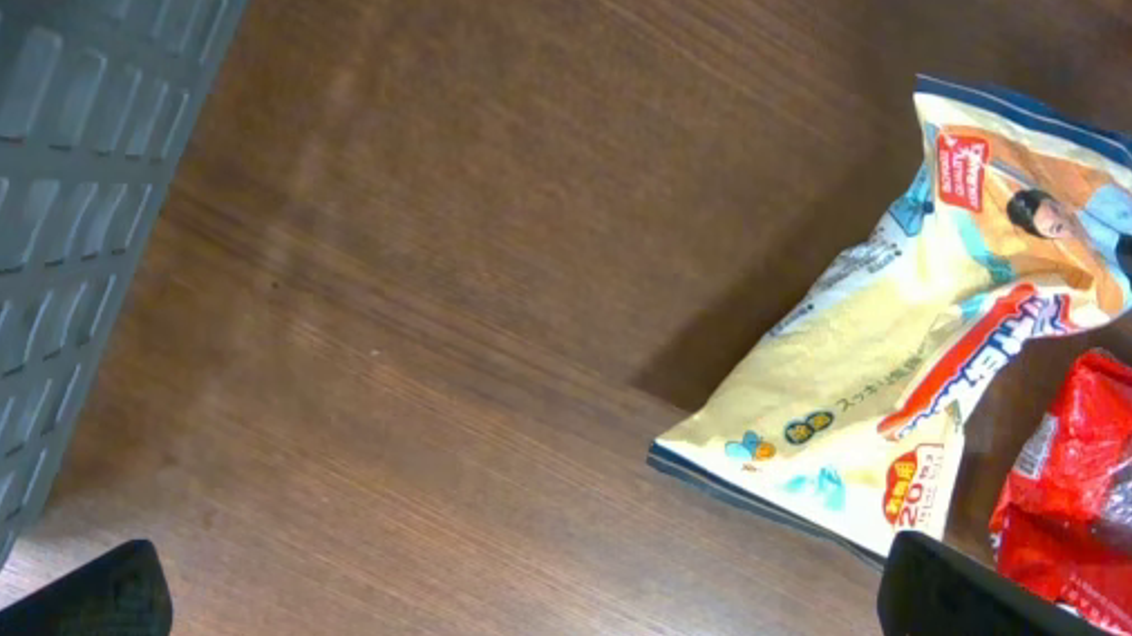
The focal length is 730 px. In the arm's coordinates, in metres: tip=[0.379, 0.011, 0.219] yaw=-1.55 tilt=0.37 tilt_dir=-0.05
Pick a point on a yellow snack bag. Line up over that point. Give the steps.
Yellow snack bag: pixel (1043, 229)
Spot straight below the gripper: (513, 352)
Gap right in the image ≈ 0.172 m
Gap up in the image ≈ 0.052 m
Image right, in the arm's axes = (cos(yaw), sin(yaw)) = (cos(-1.55), sin(-1.55)) = (0.021, -1.000)
Image up, in the arm's axes = (-sin(yaw), cos(yaw)) = (1.000, 0.021)
Move = gap right · image right + gap up · image up = 0.172 · (0.021, -1.000) + 0.052 · (1.000, 0.021) = (0.056, -0.171) m
New position = tip + move = (0.379, 0.011) + (0.056, -0.171) = (0.435, -0.160) m
Distance to move = √(0.056² + (-0.171)²) = 0.180 m
Lined up to begin with (within 0.02 m)? 0.180 ≥ 0.02, so no
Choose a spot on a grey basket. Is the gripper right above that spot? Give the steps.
Grey basket: pixel (23, 34)
Spot straight below the gripper: (513, 352)
Gap right in the image ≈ -0.109 m
Gap up in the image ≈ 0.090 m
Image right, in the arm's axes = (cos(yaw), sin(yaw)) = (cos(-1.55), sin(-1.55)) = (0.021, -1.000)
Image up, in the arm's axes = (-sin(yaw), cos(yaw)) = (1.000, 0.021)
Move = gap right · image right + gap up · image up = -0.109 · (0.021, -1.000) + 0.090 · (1.000, 0.021) = (0.088, 0.111) m
New position = tip + move = (0.379, 0.011) + (0.088, 0.111) = (0.467, 0.122) m
Distance to move = √(0.088² + 0.111²) = 0.142 m
Lined up (within 0.02 m)? 0.142 ≥ 0.02, so no
